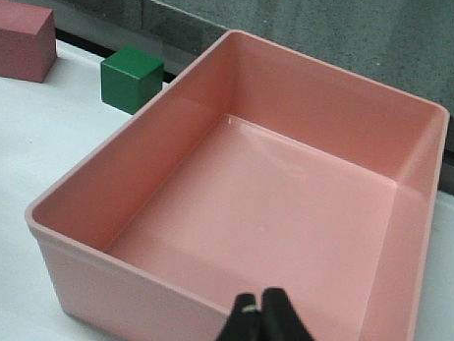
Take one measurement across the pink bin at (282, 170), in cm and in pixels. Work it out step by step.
True size ≈ 25.7 cm
Opposite edges: (64, 176), (429, 234)
Size in the image = √((429 - 64)² + (234 - 176)²) = 370 px
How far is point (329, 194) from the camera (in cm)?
50.9
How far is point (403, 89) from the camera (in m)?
0.519
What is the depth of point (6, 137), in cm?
47.4
